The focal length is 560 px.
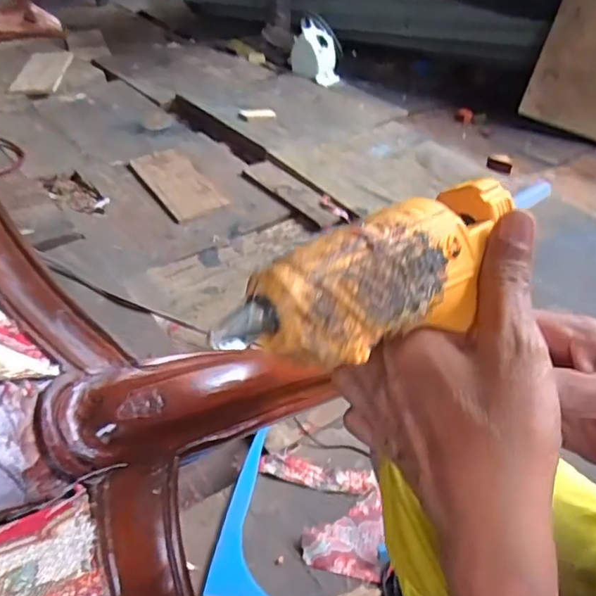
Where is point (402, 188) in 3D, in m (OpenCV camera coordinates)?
(0.322, -0.332, 1.744)

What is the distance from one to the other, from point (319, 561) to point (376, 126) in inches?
67.12

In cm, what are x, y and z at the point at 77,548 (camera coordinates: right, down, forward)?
(-10.0, 11.5, 25.7)

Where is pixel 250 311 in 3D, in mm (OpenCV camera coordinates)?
(-15, 5, 186)

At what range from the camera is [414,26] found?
254.4cm

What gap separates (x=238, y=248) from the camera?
59.90 inches

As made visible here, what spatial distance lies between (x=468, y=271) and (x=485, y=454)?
0.262 feet

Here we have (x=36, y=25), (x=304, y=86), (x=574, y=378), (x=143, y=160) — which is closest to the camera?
(x=574, y=378)

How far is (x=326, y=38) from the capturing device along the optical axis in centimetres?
247.6

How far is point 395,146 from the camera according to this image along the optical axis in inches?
77.53

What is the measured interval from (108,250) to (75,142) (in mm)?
761

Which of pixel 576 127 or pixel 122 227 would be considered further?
pixel 576 127

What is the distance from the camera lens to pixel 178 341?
49.28 inches

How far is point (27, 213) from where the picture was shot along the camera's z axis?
157.7cm

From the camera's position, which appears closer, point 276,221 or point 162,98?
point 276,221

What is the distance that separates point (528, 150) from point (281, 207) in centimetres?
94.7

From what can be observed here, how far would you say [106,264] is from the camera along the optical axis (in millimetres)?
1453

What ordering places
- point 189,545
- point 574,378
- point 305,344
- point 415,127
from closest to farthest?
1. point 305,344
2. point 574,378
3. point 189,545
4. point 415,127

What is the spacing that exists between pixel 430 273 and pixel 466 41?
7.989 feet

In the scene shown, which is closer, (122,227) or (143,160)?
(122,227)

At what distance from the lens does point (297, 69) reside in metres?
2.46

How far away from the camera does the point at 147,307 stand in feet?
4.27

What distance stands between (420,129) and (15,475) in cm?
207.2
